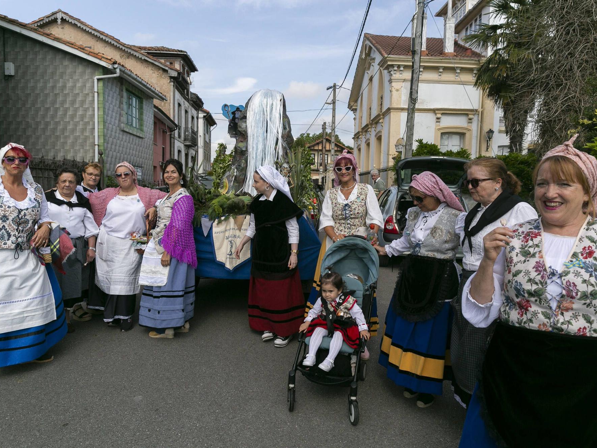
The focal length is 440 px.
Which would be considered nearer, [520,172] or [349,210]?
[349,210]

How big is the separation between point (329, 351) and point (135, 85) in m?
16.5

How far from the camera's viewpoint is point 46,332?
3934mm

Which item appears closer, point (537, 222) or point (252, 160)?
point (537, 222)

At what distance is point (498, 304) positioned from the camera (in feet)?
6.72

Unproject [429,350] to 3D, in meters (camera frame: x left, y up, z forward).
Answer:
(-0.95, -0.91, 3.16)

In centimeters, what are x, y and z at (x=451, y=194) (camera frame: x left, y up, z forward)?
(-117, 23, 332)

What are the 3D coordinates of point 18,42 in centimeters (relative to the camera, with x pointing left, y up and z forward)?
(936, 607, 1462)

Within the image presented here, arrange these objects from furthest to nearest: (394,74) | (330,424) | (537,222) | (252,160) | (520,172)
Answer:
(394,74) → (520,172) → (252,160) → (330,424) → (537,222)

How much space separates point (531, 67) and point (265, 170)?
26.7 feet

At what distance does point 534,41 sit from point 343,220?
8255 millimetres

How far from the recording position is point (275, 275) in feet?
15.3

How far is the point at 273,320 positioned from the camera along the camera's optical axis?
15.4ft

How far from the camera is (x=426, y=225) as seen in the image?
3.34 metres

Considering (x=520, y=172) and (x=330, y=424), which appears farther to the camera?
(x=520, y=172)

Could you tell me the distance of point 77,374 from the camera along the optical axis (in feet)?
12.4

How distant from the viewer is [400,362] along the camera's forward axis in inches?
130

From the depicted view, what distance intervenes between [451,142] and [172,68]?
16.0m

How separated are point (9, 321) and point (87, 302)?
1.68m

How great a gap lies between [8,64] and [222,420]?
16.0 m

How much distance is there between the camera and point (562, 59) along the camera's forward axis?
9145 millimetres

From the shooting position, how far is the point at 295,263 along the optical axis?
4.66m

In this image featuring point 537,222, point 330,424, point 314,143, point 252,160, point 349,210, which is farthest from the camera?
point 314,143
